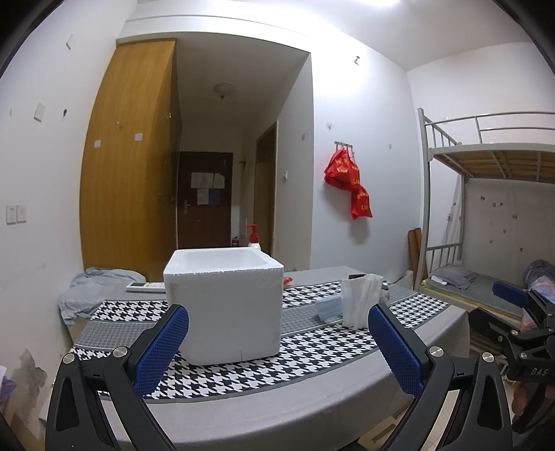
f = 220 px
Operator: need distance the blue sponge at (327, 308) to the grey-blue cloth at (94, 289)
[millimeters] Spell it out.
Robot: one thousand three hundred fifty-seven millimetres
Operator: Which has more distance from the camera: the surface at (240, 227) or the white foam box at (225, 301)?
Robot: the surface at (240, 227)
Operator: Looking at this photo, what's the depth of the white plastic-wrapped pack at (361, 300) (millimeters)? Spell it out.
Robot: four hundred two millimetres
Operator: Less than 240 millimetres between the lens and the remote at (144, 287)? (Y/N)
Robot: N
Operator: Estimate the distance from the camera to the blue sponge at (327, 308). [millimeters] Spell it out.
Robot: four hundred fifty millimetres
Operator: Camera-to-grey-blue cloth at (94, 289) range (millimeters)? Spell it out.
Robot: nine hundred thirty-seven millimetres
